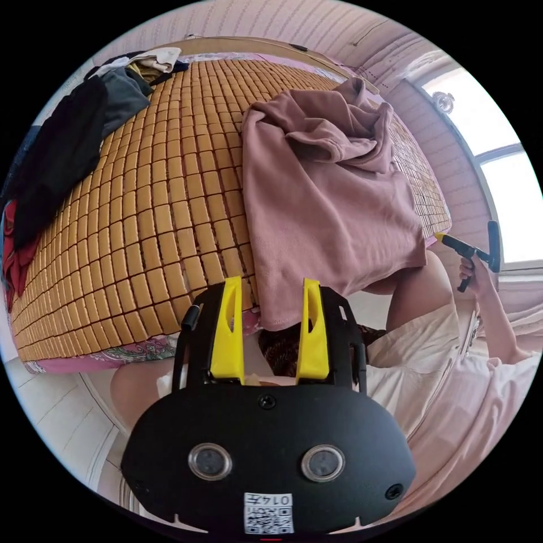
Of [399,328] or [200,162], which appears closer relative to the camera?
[200,162]

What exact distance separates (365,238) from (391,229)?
0.347ft

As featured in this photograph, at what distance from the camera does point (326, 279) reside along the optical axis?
0.778ft

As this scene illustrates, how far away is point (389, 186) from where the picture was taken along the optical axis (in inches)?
11.26

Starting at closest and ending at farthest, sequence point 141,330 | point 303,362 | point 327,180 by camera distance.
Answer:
1. point 303,362
2. point 141,330
3. point 327,180

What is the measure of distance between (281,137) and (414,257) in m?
0.456

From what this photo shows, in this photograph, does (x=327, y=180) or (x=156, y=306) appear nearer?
(x=156, y=306)

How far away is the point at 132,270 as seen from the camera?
5.95 inches

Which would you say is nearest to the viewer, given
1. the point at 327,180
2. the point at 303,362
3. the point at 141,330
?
the point at 303,362

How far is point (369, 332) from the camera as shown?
1.210 feet

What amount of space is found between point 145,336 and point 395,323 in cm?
51.2

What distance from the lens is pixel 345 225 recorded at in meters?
0.245

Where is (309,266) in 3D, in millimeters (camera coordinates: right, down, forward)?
(50, -15, 224)

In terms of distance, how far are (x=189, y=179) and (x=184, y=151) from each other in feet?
0.202

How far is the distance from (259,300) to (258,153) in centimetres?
21.2

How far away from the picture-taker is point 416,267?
1.227ft

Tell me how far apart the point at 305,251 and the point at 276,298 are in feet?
0.261

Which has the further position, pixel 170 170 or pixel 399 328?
pixel 399 328

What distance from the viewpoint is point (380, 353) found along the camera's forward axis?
29.2 cm

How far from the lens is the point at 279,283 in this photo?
0.676 feet

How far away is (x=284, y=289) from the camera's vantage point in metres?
0.209

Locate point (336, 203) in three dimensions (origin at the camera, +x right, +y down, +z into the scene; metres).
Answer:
(0.107, -0.127, 0.245)

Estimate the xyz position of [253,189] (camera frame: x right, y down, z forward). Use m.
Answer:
(-0.029, -0.121, 0.198)
